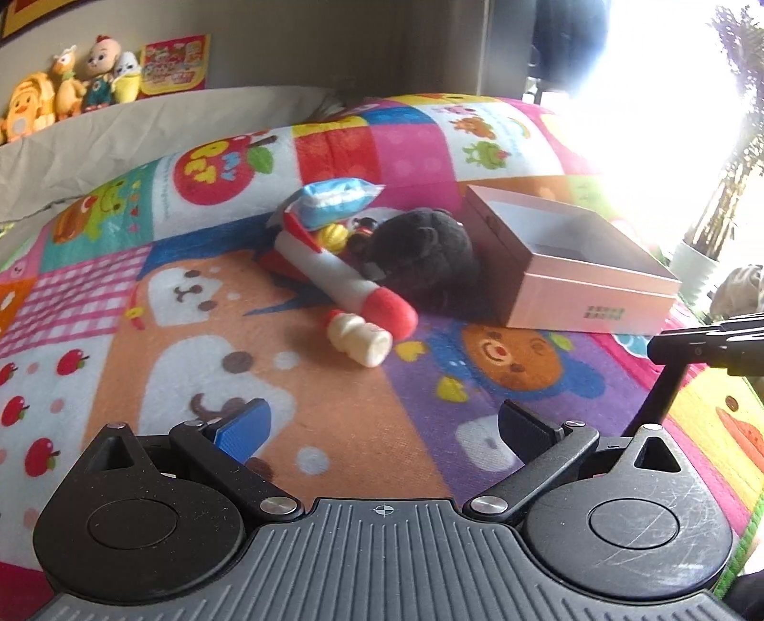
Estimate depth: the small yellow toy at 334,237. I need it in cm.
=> 33.9 cm
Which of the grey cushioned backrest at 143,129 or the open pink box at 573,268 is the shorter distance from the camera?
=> the open pink box
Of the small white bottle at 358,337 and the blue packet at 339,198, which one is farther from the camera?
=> the blue packet
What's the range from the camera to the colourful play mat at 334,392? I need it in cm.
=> 21.4 cm
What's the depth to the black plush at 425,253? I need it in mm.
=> 265 mm
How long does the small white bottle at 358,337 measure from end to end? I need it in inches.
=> 1.7 in
